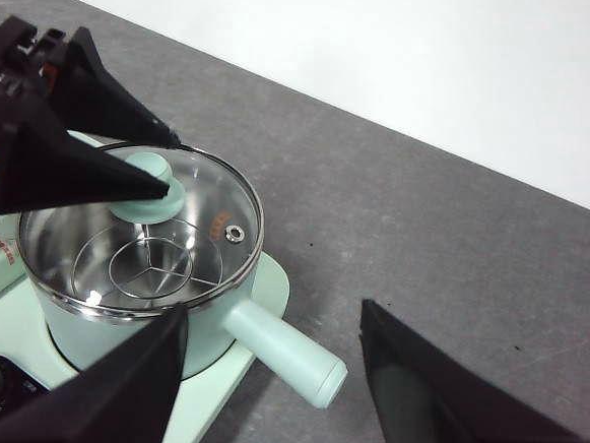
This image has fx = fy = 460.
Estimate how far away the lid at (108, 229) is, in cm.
29.2
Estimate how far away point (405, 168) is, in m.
0.648
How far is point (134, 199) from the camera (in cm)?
26.3
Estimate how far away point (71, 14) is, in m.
0.848
